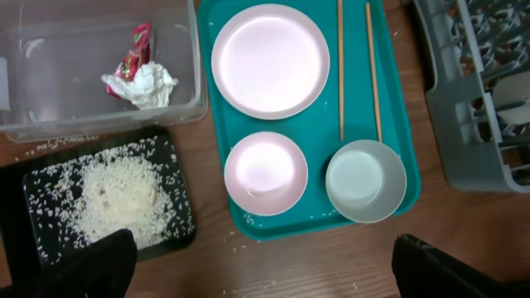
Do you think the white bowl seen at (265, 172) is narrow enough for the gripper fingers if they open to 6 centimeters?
No.
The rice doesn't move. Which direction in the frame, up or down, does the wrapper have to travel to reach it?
Down.
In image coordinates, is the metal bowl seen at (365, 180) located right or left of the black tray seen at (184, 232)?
Right.
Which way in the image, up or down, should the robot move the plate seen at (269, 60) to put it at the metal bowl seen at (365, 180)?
Down.
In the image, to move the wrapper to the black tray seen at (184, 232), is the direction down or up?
Down.
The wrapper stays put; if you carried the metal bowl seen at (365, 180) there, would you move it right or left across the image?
Left.
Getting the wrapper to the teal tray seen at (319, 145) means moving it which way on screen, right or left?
Right.
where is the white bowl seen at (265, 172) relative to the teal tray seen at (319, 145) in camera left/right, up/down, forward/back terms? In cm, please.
Left by 8.7 centimeters / down by 4.3 centimeters / back by 2.0 centimeters.
